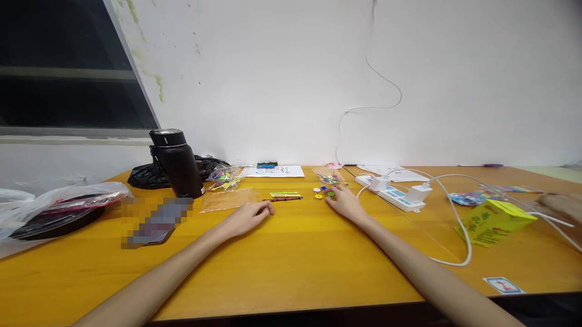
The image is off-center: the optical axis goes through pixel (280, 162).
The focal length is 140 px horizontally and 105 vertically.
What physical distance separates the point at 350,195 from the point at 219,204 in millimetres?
379

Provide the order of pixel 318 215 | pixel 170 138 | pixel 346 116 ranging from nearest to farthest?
1. pixel 170 138
2. pixel 318 215
3. pixel 346 116

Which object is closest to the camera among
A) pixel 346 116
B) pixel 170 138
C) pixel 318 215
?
pixel 170 138

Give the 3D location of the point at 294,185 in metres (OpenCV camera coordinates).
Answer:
(0.053, 0.119, 0.554)

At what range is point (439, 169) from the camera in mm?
824

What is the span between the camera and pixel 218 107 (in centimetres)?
59.6

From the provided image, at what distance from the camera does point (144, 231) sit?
0.437m

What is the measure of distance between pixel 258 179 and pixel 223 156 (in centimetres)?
26.0

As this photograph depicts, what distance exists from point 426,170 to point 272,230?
3.275 feet

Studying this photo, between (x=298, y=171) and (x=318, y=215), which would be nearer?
(x=318, y=215)

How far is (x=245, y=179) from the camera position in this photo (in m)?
0.583

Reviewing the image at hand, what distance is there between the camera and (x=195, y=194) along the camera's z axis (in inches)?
17.89

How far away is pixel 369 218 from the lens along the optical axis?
0.332 metres

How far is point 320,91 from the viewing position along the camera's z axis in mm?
571

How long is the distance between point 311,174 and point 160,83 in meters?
0.735

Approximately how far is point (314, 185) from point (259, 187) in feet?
0.690

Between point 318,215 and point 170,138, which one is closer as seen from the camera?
point 170,138

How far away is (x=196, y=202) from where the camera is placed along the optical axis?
43.2 centimetres

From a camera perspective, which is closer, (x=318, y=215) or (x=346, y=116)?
(x=318, y=215)

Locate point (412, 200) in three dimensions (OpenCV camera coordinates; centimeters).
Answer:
(40.6, 15.8, 44.2)

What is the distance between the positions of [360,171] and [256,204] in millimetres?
577

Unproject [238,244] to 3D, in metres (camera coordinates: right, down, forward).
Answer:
(-0.086, 0.223, 0.292)

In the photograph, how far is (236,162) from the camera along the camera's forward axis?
72.3cm
